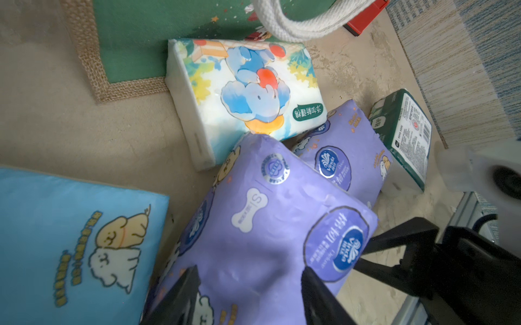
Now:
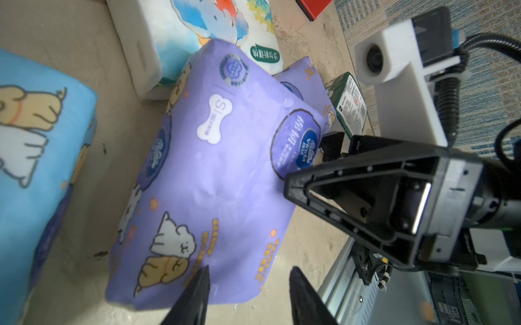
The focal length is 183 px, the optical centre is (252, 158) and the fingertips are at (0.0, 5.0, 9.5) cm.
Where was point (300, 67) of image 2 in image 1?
[343, 118]
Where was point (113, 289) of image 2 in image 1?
out of view
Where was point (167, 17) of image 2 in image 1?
[219, 114]
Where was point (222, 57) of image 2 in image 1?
[265, 155]
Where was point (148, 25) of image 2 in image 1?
[204, 125]
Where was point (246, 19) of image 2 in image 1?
[288, 83]
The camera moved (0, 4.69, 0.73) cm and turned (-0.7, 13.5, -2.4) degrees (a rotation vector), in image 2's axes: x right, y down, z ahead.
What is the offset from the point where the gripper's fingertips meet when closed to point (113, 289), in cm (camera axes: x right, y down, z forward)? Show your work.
Same point in image 1: out of view, so can't triangulate
Depth ≈ 8.4 cm
Right of the camera ≈ -6.4 cm
Down from the camera ≈ 5.7 cm
From the fingertips = (right, down, depth) - fingertips = (-6.4, 5.7, 8.4) - (0.0, 5.0, 9.5) = (-6.4, 0.7, -1.1) cm
Would closing now pinch that exact spot? no
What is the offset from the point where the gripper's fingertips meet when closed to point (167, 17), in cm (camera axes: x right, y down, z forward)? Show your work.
Same point in image 1: (219, 114)
Lens distortion: small
Corrected for the turn = (219, 114) rotated by (0.7, -13.5, 2.4) degrees = (174, 106)
Shift in y = 106 - 17 = 89 px
Pixels from centre = 106 - 158 = -52 px
Depth = (focal length * move down - pixels from centre * move ahead) / shift = (183 * 4.69 - (-52) * 0.73) / 89 = (858.27 - (-37.96)) / 89 = 896.23 / 89 = 10.1 cm
Right of the camera ≈ -4.7 cm
Down from the camera ≈ -7.3 cm
From the fingertips = (right, down, depth) - fingertips = (-4.7, -7.3, 10.1) - (0.0, 5.0, 9.5) = (-4.7, -12.3, 0.6) cm
Would closing now pinch that exact spot? no
